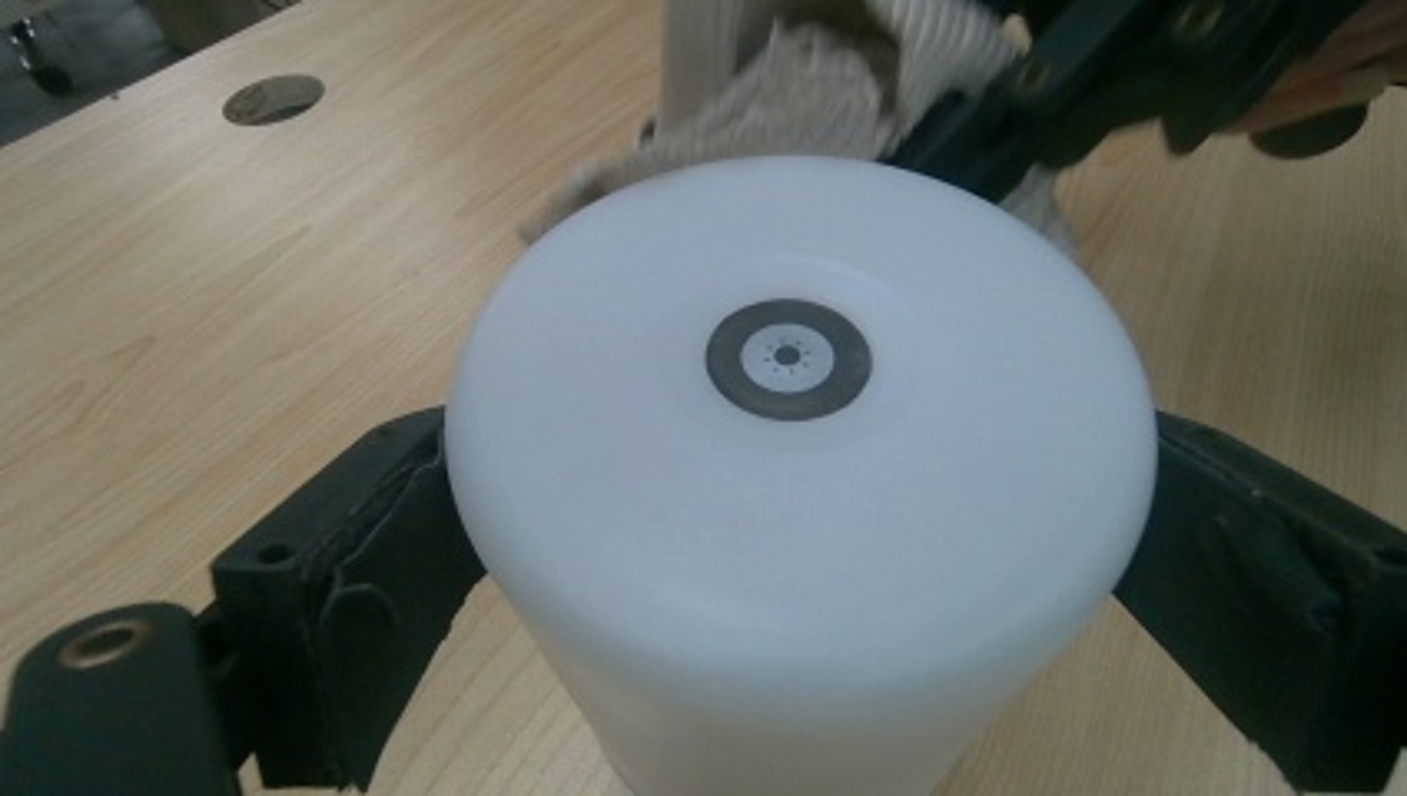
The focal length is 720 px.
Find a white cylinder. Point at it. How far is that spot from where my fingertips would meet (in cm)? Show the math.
Where the fingertips would meet: at (769, 439), depth ≈ 11.2 cm
White cylinder: at (798, 432), depth ≈ 6.6 cm
Ahead = object depth - fingertip depth = 6.6 - 11.2 = -4.6 cm
Right of the fingertips ≈ -0.2 cm
Down from the fingertips ≈ -0.3 cm
Total distance = √(ahead² + right² + down²) = √((-4.6)² + (-0.2)² + (-0.3)²) = 4.6 cm
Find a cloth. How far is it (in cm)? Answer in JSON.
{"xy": [837, 87], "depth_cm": 11.6}
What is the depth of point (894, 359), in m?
0.07
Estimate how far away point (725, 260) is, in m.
0.08
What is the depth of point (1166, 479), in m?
0.07
